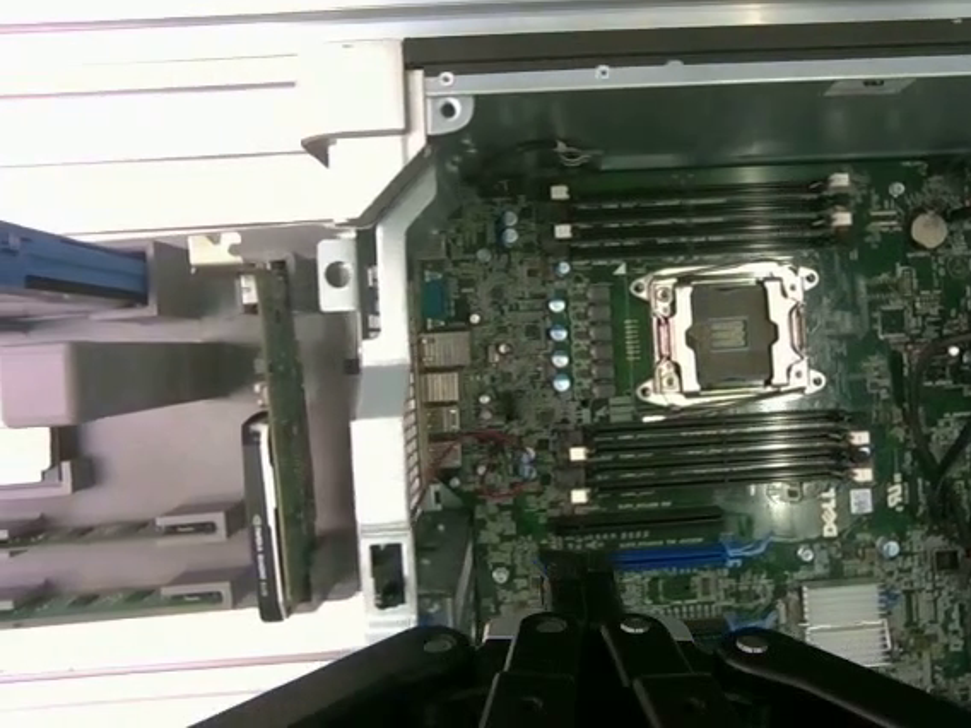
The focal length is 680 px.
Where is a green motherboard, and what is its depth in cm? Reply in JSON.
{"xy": [541, 342], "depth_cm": 36.0}
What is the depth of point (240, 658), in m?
0.37
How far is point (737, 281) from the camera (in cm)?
36.1
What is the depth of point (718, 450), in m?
0.36
